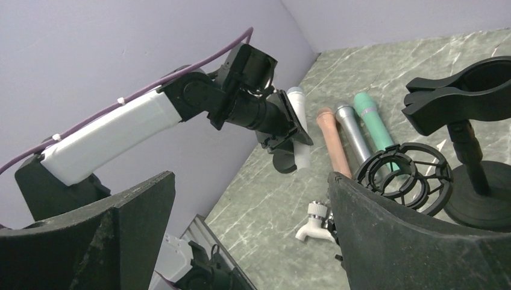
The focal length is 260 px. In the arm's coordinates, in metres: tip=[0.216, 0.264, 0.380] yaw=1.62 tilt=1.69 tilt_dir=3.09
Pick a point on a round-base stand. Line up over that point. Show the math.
Round-base stand: pixel (478, 211)
Spot straight below the gripper: below the picture
Error right in the picture ≈ 0.113 m
Error up in the picture ≈ 0.111 m
Picture right, in the arm's axes = (cos(yaw), sin(yaw)) = (cos(1.62), sin(1.62)) = (-0.049, 0.999)
Picture up, in the arm's axes = (-sin(yaw), cos(yaw)) = (-0.999, -0.049)
Move = error right × picture right + error up × picture up = 0.113 × (-0.049, 0.999) + 0.111 × (-0.999, -0.049) = (-0.116, 0.107) m
New position = tip + move = (0.216, 0.264) + (-0.116, 0.107) = (0.100, 0.371) m
Distance to move = √((-0.116)² + 0.107²) = 0.158 m
Lined up already (within 0.02 m)? 0.158 ≥ 0.02, so no
